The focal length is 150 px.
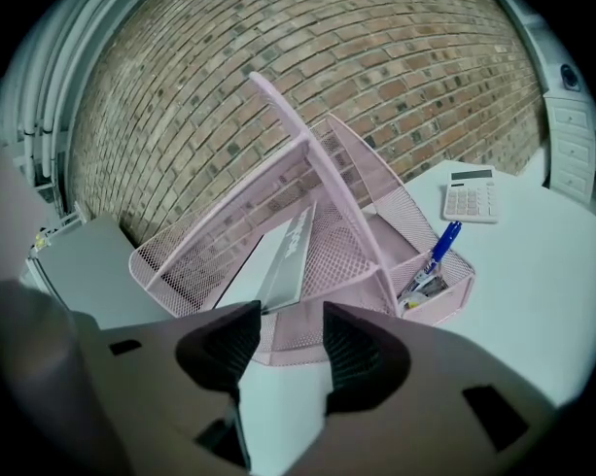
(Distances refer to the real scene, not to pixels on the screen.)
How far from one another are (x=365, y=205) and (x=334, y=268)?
44.1 cm

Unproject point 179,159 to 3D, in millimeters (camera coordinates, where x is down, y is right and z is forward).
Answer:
(-284, -433, 401)

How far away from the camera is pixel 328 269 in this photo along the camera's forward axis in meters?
0.11

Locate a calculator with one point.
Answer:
(472, 195)

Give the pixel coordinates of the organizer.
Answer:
(347, 241)

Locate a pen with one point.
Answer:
[438,250]

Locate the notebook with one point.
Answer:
(272, 261)

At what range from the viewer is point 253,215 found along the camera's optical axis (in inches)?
19.76

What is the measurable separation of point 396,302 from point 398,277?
0.08 m

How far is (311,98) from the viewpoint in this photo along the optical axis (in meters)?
0.32

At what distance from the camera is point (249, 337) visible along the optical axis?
8.1 centimetres

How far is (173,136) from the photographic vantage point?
0.36m

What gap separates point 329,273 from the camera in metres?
0.11

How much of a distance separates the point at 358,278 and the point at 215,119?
1.840 feet

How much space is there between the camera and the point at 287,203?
1.556 ft

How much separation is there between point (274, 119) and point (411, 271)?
482mm

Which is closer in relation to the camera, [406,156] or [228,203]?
[228,203]

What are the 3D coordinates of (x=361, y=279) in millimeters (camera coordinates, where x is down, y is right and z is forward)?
(24, 37, 81)

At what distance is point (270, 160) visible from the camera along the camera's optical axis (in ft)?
0.20

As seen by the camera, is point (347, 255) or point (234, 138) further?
point (234, 138)

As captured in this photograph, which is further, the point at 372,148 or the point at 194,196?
the point at 194,196
